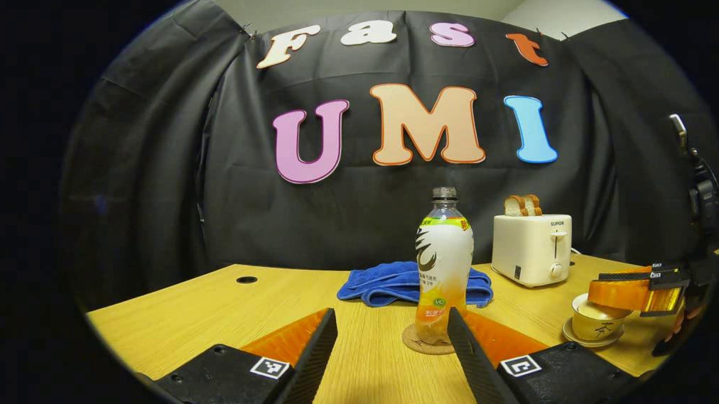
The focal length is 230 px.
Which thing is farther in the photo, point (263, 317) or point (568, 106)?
point (568, 106)

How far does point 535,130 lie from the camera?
62.1cm

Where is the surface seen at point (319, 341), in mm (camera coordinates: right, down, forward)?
(-25, 84, 100)

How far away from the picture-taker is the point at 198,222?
0.616m

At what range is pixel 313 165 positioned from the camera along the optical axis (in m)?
0.731

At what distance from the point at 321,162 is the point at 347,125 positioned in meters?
0.163

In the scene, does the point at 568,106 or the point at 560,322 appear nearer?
the point at 560,322

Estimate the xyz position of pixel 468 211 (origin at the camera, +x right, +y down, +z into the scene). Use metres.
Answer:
(0.345, 0.032, 0.662)

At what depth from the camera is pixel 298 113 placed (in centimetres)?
75.7

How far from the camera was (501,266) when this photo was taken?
481mm

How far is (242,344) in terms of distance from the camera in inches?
8.44

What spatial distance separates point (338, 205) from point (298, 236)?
18.0 cm

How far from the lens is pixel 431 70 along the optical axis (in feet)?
2.262

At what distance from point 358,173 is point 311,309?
1.583 ft

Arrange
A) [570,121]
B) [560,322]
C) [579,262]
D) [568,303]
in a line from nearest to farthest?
1. [560,322]
2. [568,303]
3. [579,262]
4. [570,121]

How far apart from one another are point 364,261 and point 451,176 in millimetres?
414

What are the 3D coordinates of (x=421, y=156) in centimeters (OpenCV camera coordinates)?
(19.2, -16.5, 68.4)

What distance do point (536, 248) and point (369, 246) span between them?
0.478 meters

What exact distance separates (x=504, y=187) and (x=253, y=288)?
0.810 metres

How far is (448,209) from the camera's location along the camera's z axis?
0.737ft

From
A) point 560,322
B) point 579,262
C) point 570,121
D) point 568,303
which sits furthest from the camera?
point 570,121

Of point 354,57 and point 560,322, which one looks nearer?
point 560,322

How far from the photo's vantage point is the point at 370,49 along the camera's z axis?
0.738 m
